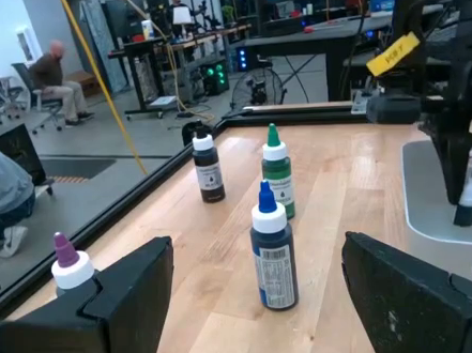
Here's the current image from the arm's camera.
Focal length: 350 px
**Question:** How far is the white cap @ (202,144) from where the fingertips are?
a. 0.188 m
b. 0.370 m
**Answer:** b

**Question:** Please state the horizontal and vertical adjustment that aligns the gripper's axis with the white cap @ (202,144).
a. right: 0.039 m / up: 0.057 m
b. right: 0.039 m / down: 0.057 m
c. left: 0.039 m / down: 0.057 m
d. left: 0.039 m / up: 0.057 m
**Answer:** c

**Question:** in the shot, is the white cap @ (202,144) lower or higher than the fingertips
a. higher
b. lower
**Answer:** a

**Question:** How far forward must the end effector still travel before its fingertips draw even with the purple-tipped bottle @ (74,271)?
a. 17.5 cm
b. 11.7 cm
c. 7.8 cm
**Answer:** b

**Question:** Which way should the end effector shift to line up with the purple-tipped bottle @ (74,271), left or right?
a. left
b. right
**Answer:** a

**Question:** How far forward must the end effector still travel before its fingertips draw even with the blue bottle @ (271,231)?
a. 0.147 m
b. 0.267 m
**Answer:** a

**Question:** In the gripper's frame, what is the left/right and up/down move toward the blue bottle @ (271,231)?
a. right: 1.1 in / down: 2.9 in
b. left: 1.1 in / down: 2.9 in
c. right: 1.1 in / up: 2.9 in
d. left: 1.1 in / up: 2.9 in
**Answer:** a

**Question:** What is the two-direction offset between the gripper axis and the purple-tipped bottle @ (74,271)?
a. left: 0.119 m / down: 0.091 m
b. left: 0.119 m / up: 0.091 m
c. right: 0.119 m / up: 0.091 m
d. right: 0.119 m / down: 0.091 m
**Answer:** a

